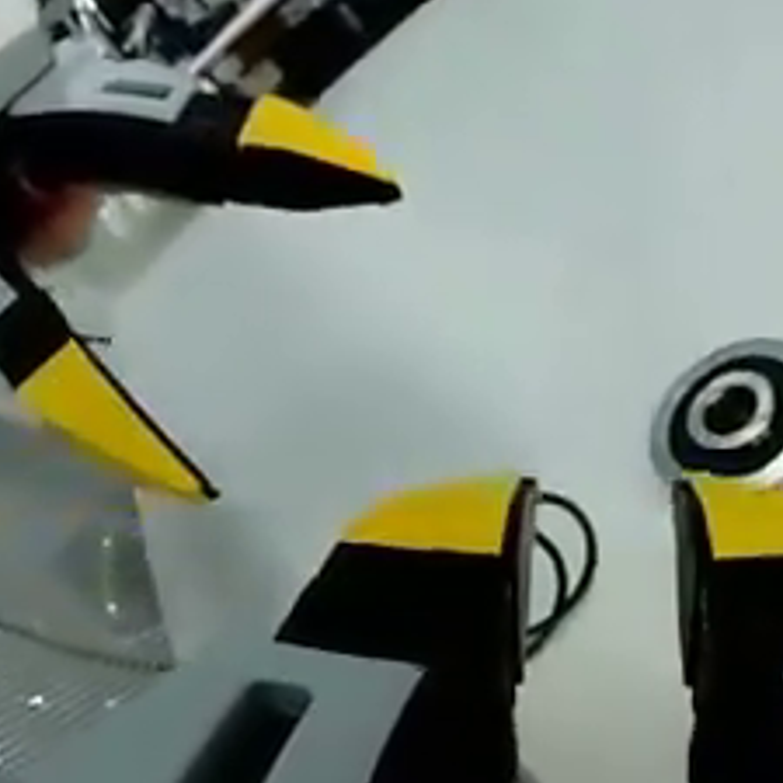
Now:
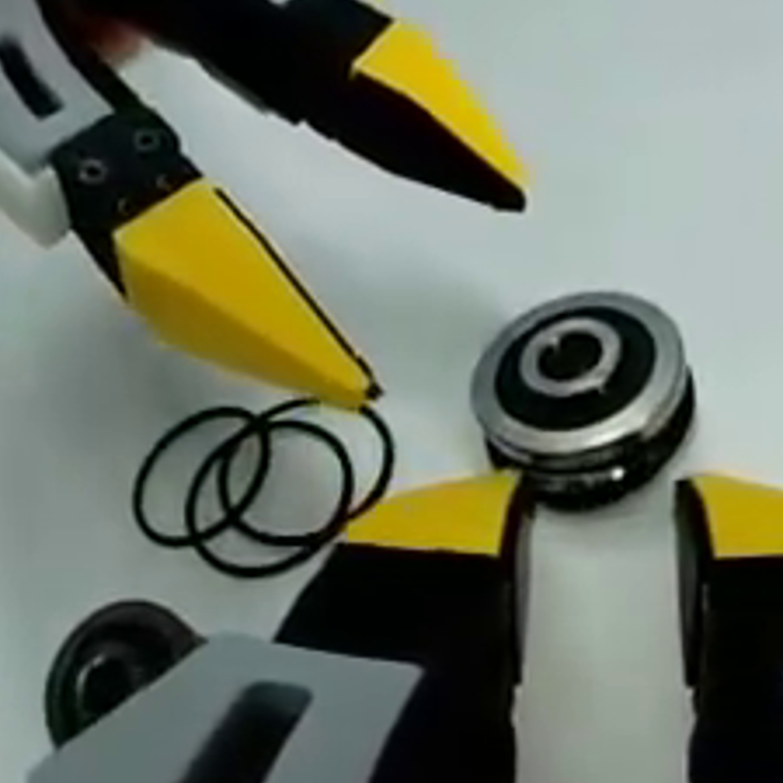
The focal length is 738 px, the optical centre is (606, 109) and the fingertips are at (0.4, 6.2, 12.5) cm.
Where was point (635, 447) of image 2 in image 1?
out of view
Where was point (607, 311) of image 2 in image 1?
[750, 359]
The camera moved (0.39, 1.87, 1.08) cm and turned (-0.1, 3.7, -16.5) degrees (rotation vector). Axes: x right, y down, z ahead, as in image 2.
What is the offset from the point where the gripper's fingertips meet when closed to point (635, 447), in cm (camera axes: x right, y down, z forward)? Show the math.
Match in image 1: out of view, so can't triangulate
Depth ~ 12.1 cm
Right of the camera ~ 0.5 cm
Down from the camera ~ 6.0 cm
From the fingertips = (right, down, depth) - fingertips = (0.5, 6.0, 12.1) - (0.4, 6.2, 12.5) = (0.1, -0.2, -0.4) cm
Between the fingers? yes
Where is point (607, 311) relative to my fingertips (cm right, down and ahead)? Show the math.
Match in image 1: (750, 359)
Lens distortion: too large to triangulate
Depth ~ 14.1 cm
Right of the camera = (x - centre x) * depth / focal length = (607 - 606) * 14.1 / 738 = 0.0 cm
Down from the camera = (y - centre y) * depth / focal length = (311 - 109) * 14.1 / 738 = 3.9 cm
From the fingertips = (right, down, depth) - fingertips = (0.0, 3.9, 14.1) - (0.4, 6.2, 12.5) = (-0.4, -2.3, 1.6) cm
Between the fingers? no
